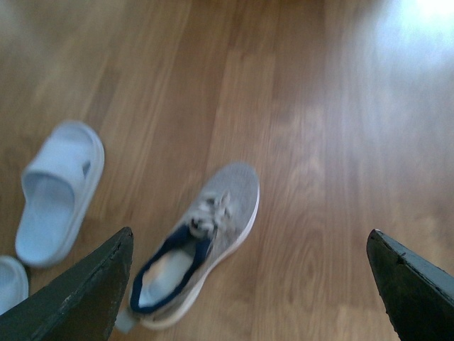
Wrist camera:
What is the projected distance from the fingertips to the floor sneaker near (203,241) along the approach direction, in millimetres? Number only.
185

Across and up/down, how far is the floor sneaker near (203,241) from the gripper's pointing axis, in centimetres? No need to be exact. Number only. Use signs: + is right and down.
(-4, 18)

